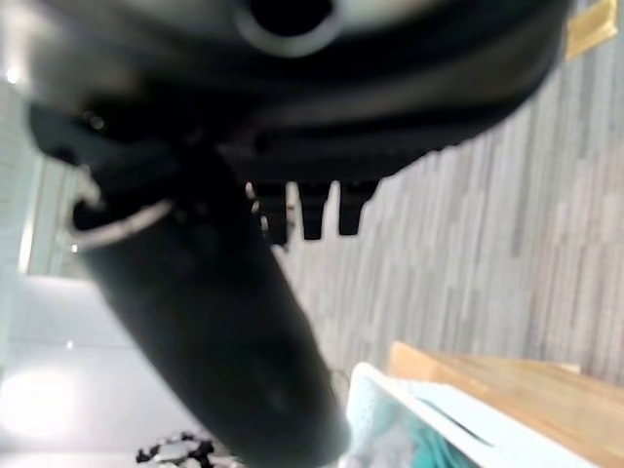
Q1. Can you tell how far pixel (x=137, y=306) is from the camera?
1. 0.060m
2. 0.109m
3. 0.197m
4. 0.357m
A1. 1. 0.060m

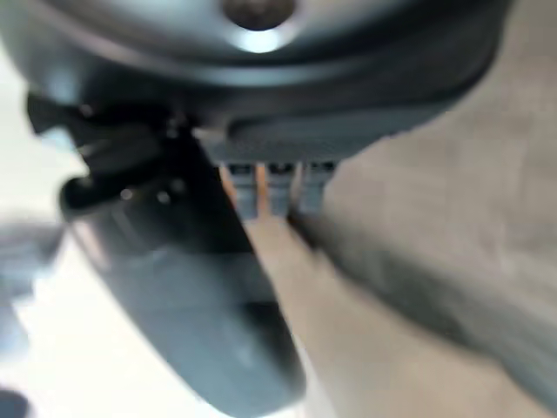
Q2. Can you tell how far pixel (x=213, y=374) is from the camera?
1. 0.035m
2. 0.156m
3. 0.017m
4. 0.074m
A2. 4. 0.074m

